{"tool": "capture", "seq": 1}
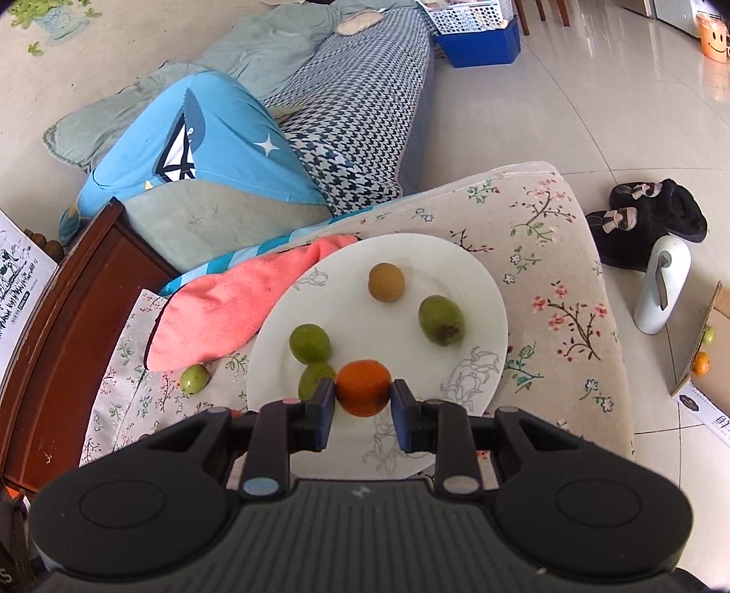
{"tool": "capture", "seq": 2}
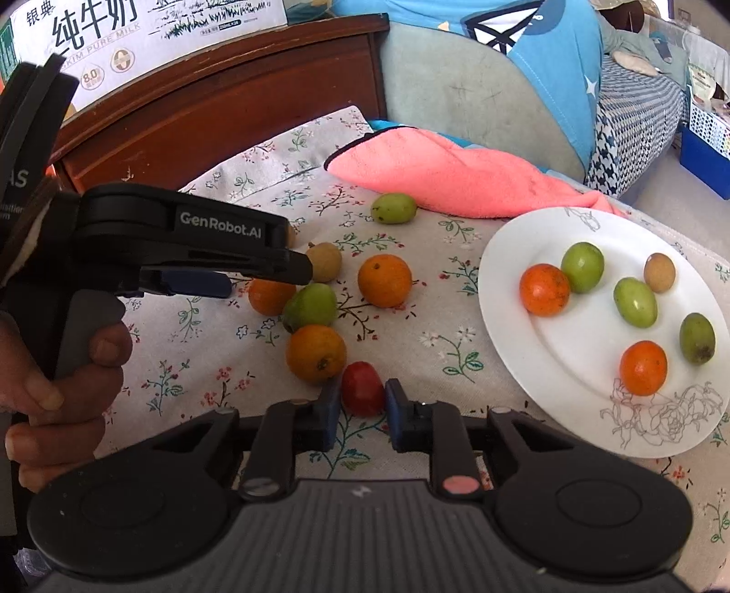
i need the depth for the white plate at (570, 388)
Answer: about 14.6 cm
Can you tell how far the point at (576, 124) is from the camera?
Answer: about 27.1 cm
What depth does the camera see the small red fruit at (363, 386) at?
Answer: about 13.7 cm
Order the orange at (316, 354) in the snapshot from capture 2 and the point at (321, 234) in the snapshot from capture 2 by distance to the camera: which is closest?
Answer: the orange at (316, 354) in the snapshot from capture 2
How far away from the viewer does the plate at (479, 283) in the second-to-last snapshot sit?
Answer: about 22.3 cm
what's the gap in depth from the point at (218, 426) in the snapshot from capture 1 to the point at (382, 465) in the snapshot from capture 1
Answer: about 10.4 cm
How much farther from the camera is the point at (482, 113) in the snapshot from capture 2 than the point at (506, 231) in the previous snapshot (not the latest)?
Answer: 10.4 cm
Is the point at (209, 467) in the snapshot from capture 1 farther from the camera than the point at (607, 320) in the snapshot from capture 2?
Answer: no
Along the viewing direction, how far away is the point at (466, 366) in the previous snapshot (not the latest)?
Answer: about 19.8 cm
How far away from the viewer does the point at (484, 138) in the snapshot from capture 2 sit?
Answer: about 38.1 cm
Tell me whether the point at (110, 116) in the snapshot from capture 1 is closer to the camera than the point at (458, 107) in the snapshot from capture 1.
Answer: yes
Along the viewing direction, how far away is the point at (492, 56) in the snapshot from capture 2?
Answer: about 28.9 cm
